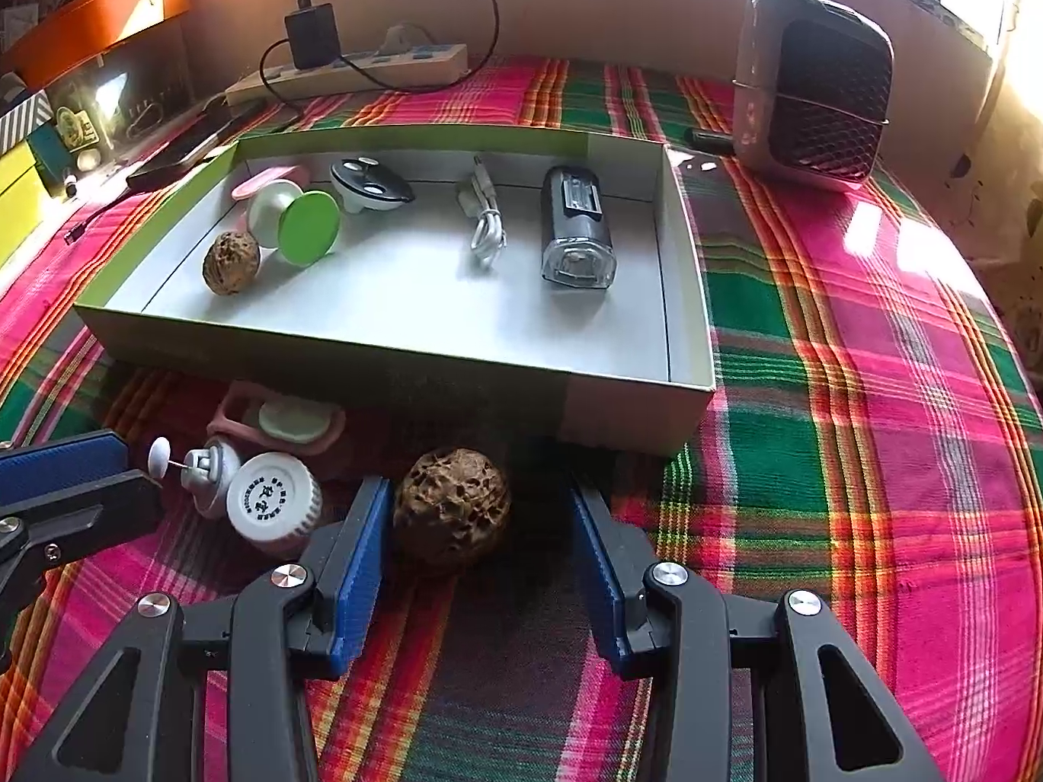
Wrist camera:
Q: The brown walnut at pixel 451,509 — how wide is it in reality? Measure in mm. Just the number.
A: 27
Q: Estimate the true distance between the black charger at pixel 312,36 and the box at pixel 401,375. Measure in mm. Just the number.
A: 430
